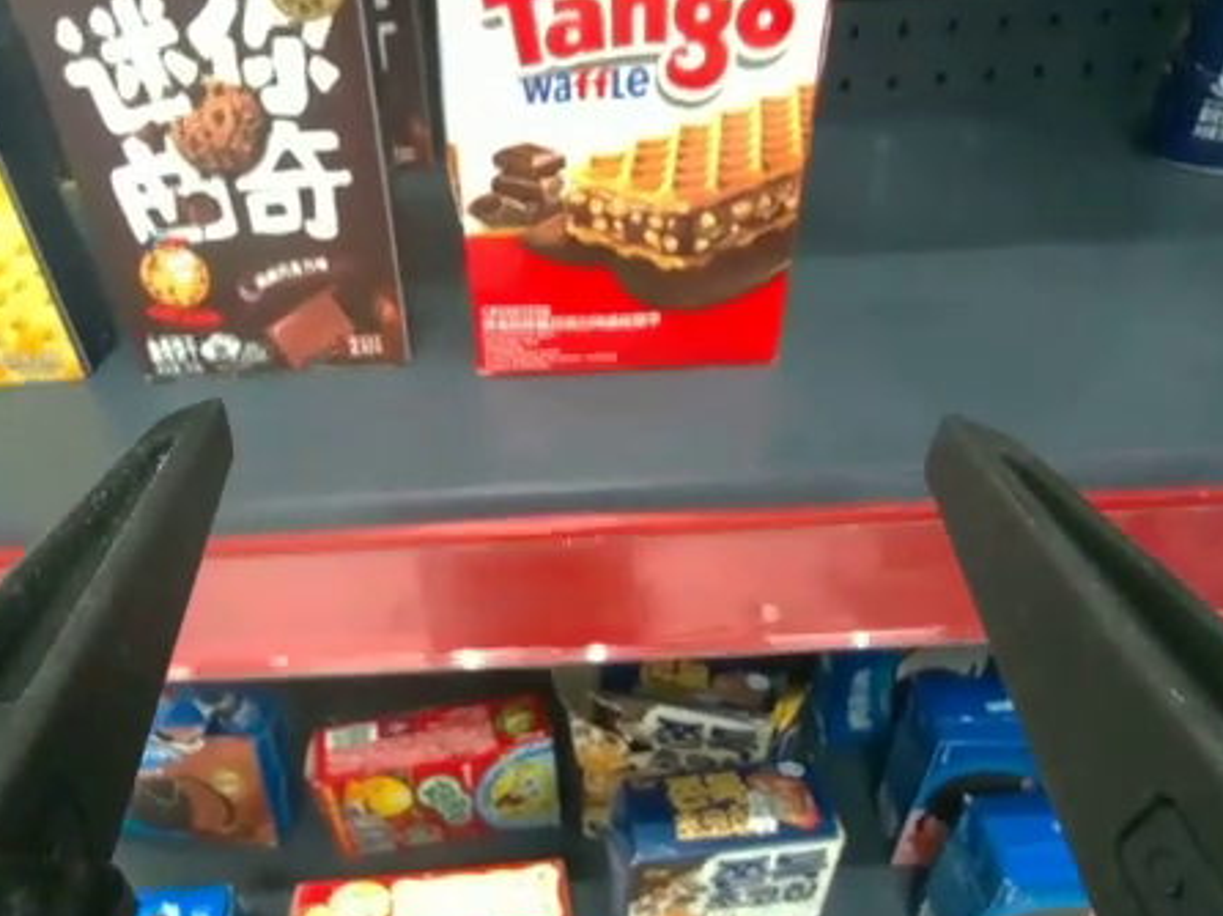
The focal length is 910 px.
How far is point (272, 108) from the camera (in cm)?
24.7
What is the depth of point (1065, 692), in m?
0.09
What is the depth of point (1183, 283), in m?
0.32
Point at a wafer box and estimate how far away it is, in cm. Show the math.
Position in the image: (632, 165)
Endpoints: (451, 181), (804, 181)
Size in pixels = 804 - 451 = 353 px
Real size ≈ 10.0 cm
Depth = focal length * real size / size in pixels = 910 * 10.0 / 353 = 25.8 cm
